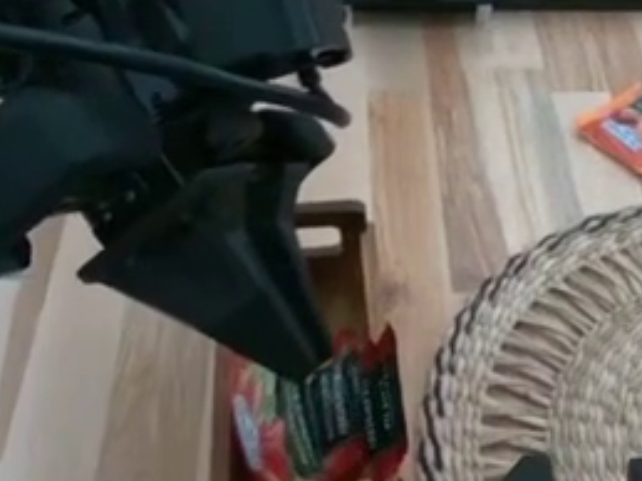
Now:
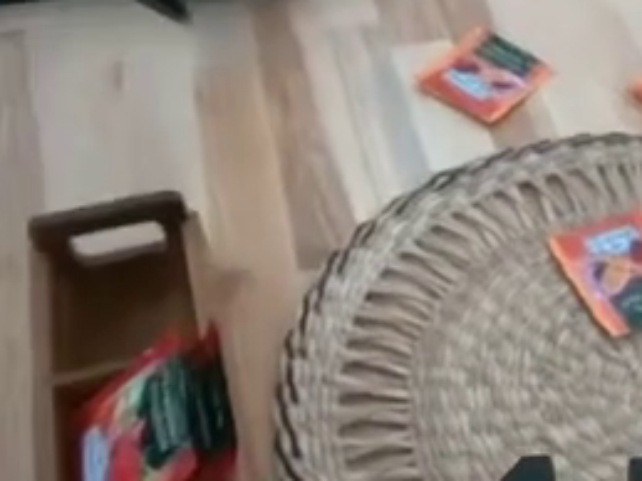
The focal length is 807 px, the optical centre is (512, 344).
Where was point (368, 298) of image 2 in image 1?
[516, 327]
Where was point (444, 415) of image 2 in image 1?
[582, 449]
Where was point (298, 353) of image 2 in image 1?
[447, 369]
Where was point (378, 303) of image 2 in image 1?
[525, 333]
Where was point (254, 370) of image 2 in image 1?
[409, 379]
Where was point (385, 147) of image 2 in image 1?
[541, 185]
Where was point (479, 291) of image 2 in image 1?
[622, 334]
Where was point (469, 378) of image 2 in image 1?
[608, 416]
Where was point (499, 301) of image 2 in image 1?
[641, 346]
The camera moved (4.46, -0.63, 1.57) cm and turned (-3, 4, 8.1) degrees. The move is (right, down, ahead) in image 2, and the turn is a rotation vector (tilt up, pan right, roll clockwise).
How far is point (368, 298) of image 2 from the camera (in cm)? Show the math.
In image 1: (516, 327)
Lens distortion: small
Corrected for the turn = (516, 327) rotated by (3, -4, -8.1) degrees = (454, 288)
Disparity in x = 454 - 368 = 86 px
Pixels from centre = 454 - 512 = -58 px
Depth = (focal length * move right - pixels from centre * move ahead) / disparity = (807 * 4.46 - (-58) * 1.57) / 86 = (3599.22 - (-91.06)) / 86 = 3690.28 / 86 = 42.9 cm
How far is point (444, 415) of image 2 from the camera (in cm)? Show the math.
In image 1: (582, 449)
Lens distortion: small
Corrected for the turn = (582, 449) rotated by (3, -4, -8.1) degrees = (536, 399)
Disparity in x = 536 - 444 = 92 px
Pixels from centre = 536 - 512 = 24 px
Depth = (focal length * move right - pixels from centre * move ahead) / disparity = (807 * 4.46 - 24 * 1.57) / 92 = (3599.22 - 37.68) / 92 = 3561.54 / 92 = 38.7 cm
